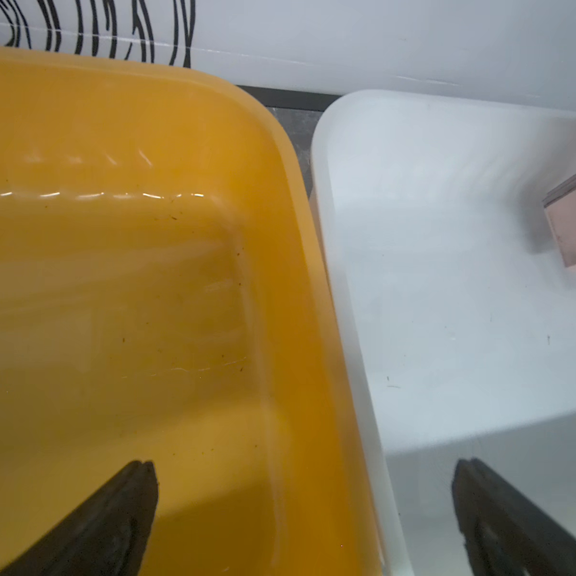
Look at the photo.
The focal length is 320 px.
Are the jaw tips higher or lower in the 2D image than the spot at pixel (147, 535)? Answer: higher
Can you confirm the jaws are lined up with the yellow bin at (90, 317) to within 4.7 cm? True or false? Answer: false
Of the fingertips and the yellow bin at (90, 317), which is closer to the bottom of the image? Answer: the fingertips
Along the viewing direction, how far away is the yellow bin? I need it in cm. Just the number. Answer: 16.8
